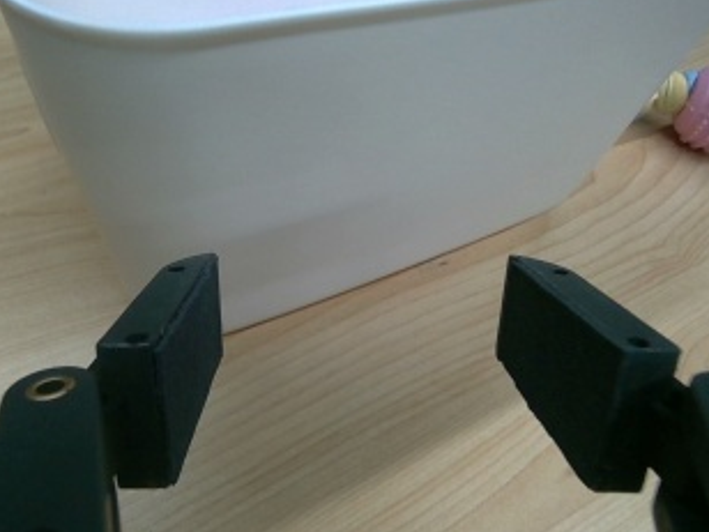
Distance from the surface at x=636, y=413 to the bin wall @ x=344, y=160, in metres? Looks like 0.103 m.
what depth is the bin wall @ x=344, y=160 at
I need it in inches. Roughly 5.8 in.
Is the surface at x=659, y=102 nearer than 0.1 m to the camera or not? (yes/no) no
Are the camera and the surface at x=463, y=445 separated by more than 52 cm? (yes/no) no
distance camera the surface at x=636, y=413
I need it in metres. Around 0.064 m.
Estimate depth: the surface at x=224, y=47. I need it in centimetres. The camera is 9.6 cm from the surface at x=224, y=47.
